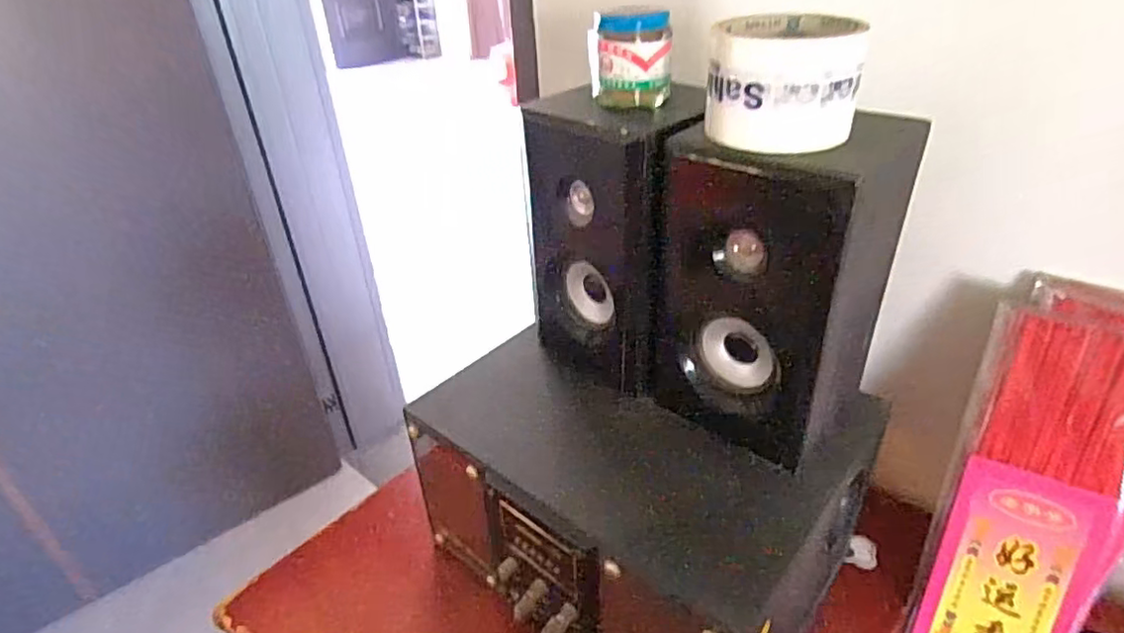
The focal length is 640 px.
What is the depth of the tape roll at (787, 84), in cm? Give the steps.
Opposite edges: (706, 84), (860, 84)
Physical size ≈ 9.1 cm
Size in pixels = 860 - 706 = 154 px
Depth = focal length × physical size / size in pixels = 640 × 9.1 / 154 = 37.8 cm
